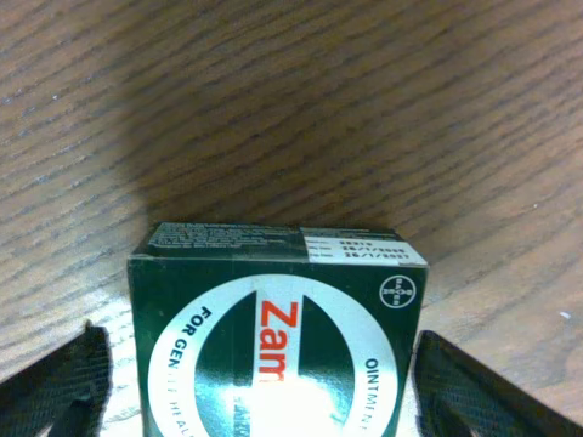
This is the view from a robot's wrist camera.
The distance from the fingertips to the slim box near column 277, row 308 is 0.025 meters.
